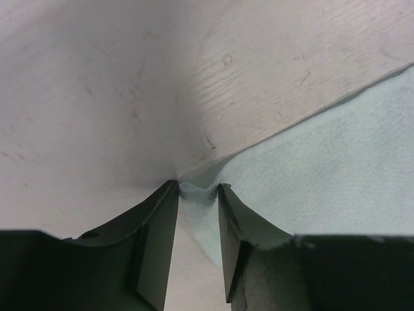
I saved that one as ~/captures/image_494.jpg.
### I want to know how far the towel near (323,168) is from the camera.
172 millimeters

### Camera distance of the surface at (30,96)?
107 millimeters

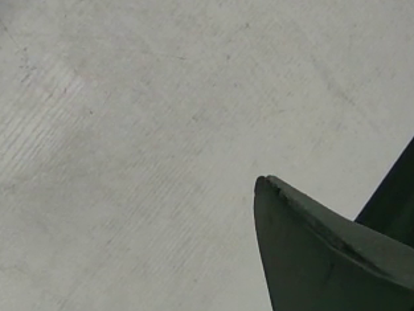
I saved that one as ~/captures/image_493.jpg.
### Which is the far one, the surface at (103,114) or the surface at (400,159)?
the surface at (400,159)

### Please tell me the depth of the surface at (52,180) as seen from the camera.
297 millimeters

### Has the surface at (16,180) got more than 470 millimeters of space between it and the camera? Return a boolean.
false

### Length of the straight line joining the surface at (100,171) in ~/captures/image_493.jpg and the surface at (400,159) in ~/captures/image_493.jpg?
270 millimeters

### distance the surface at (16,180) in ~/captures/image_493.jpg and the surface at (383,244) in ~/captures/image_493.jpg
231 millimeters

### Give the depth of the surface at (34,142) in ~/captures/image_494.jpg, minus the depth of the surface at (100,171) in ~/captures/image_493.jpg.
-195 millimeters

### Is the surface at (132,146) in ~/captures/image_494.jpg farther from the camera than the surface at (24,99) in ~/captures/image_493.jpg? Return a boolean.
false

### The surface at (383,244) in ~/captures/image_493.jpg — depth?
102 millimeters

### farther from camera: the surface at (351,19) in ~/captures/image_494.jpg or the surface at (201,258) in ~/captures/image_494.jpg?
the surface at (201,258) in ~/captures/image_494.jpg

